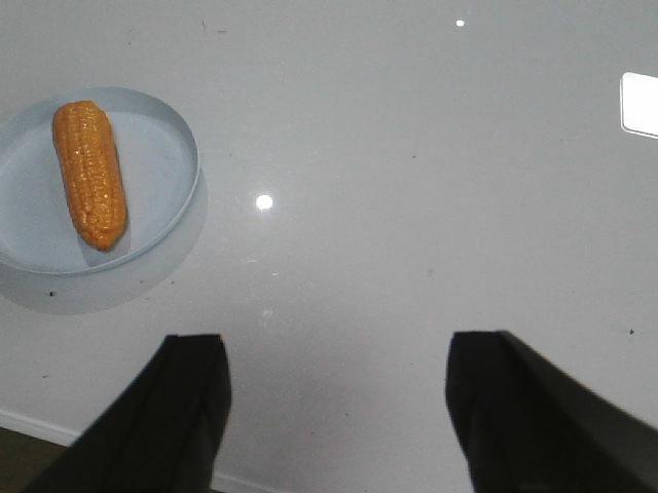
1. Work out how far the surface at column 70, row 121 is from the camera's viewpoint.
About 0.408 m from the camera.
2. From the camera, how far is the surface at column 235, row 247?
It's about 0.404 m away.
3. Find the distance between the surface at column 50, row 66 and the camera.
Depth: 0.496 m.
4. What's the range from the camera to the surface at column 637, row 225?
Approximately 0.421 m.
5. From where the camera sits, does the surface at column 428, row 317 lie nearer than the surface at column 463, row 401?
no
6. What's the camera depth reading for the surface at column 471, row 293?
The surface at column 471, row 293 sits about 0.389 m away.
